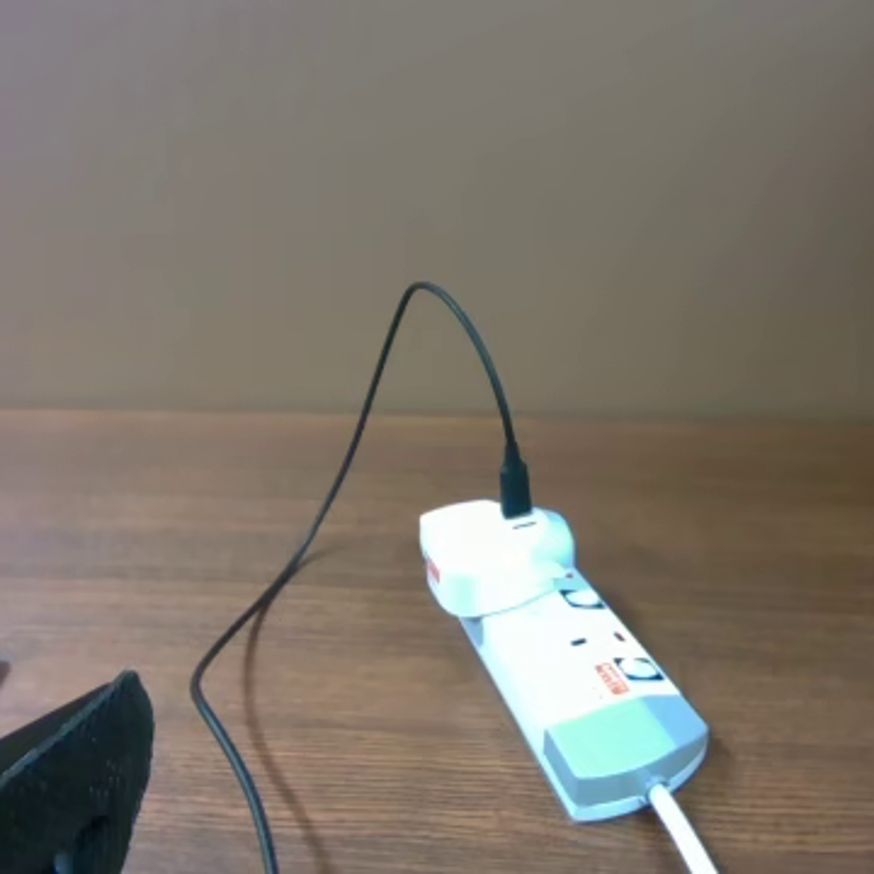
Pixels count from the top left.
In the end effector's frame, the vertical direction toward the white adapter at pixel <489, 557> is down.
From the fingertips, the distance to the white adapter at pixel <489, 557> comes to 269mm.
